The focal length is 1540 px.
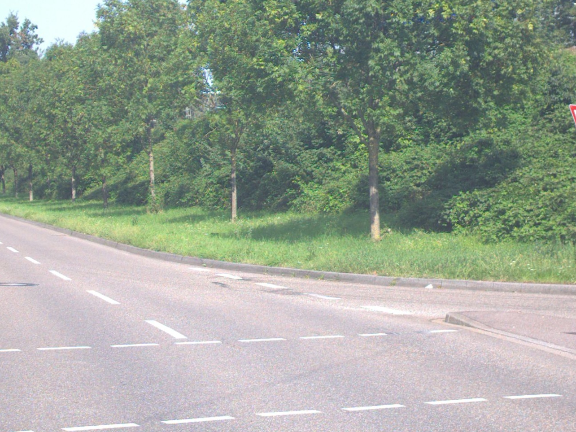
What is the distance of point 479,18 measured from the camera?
31.4m

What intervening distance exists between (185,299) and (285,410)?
1051cm

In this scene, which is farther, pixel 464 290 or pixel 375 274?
pixel 375 274

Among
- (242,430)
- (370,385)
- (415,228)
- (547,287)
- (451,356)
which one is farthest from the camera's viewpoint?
(415,228)

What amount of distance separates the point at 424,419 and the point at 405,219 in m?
28.5

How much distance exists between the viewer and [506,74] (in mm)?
34024

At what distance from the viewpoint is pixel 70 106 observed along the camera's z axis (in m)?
75.0

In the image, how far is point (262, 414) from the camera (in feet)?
35.0

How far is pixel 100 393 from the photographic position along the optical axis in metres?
11.7

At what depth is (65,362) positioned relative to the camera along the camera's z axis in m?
13.6

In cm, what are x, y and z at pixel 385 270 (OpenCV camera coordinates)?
(173, 96, 2745)

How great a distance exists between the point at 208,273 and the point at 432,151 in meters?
15.7

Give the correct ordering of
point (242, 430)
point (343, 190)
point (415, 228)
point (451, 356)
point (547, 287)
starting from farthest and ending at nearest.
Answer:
point (343, 190) → point (415, 228) → point (547, 287) → point (451, 356) → point (242, 430)

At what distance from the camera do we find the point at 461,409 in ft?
36.3

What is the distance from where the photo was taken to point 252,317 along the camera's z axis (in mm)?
18641

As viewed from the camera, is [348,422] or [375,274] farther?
[375,274]

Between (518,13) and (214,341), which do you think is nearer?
(214,341)

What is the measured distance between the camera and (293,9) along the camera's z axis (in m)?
32.3

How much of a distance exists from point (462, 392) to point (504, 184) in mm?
24273

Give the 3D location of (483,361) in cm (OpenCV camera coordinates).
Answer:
(179, 132, 1411)

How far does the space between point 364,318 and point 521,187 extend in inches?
607

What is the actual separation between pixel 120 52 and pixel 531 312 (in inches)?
1654

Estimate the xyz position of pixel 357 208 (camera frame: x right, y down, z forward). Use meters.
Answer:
(2.00, -0.21, 44.59)
